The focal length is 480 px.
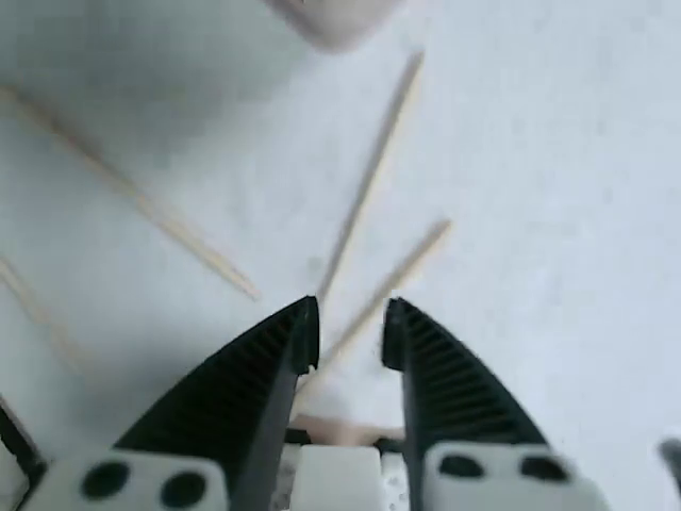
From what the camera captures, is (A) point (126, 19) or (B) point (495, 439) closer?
(B) point (495, 439)

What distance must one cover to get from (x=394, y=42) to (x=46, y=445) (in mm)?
283

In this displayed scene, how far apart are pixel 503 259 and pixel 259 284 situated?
0.407 ft

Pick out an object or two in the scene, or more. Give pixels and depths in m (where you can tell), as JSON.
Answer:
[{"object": "shorter chopstick", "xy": [395, 282], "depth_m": 0.243}, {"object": "longer chopstick", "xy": [367, 181], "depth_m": 0.234}, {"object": "basket", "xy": [335, 16]}]

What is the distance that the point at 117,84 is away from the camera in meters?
0.227

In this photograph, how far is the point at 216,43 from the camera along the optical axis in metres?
0.224

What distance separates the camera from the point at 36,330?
9.88 inches

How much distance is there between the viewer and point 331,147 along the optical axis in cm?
23.1

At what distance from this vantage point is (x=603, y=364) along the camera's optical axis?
0.820 ft

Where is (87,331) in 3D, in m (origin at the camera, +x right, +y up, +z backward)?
(-0.137, -0.039, -0.251)

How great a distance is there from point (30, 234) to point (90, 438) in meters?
0.115

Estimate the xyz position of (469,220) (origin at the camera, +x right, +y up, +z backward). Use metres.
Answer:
(0.059, 0.017, -0.236)

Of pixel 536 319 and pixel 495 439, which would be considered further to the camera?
pixel 536 319

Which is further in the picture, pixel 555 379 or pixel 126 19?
pixel 555 379

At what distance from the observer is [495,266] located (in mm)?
240

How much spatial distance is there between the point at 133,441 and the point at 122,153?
0.183 metres

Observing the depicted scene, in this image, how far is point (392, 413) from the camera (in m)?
0.259

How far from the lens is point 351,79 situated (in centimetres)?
22.6
